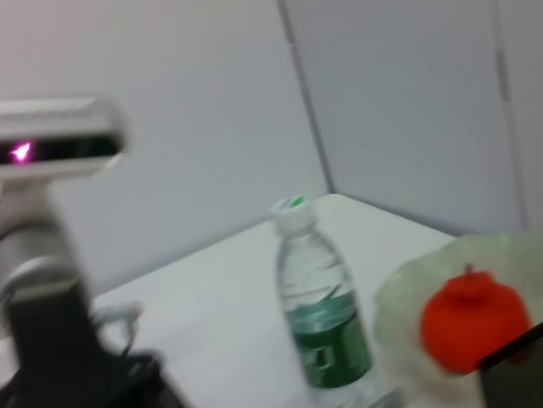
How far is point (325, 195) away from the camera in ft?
3.367

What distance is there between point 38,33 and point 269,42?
0.958 feet

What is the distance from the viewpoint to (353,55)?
83.1cm

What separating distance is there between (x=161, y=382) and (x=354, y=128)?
1.725 ft

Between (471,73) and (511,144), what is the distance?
7.8cm

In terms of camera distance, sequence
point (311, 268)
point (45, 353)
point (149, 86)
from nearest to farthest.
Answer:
point (45, 353)
point (311, 268)
point (149, 86)

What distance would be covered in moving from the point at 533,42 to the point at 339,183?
0.457 m

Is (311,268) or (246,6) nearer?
(311,268)

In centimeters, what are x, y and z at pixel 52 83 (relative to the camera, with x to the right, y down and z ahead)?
(-26.6, -14.6, 85.4)

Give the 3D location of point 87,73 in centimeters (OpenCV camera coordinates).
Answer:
(-22.6, -16.1, 86.5)

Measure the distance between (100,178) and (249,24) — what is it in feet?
0.933

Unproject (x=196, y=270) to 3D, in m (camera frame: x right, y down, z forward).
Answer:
(-0.099, 0.088, 0.903)

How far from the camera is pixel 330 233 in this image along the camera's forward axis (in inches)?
34.70

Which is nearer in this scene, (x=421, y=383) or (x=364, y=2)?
(x=421, y=383)

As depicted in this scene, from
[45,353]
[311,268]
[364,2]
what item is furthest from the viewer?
[364,2]

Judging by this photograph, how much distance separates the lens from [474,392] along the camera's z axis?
49.6cm

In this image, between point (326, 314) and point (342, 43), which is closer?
point (326, 314)

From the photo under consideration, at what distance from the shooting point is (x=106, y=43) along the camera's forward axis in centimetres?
86.4

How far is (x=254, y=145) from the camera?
0.967 metres

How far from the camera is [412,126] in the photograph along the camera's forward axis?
0.776 m

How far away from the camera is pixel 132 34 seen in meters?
0.872

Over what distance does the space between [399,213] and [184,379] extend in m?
0.368

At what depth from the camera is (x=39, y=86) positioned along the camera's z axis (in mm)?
851
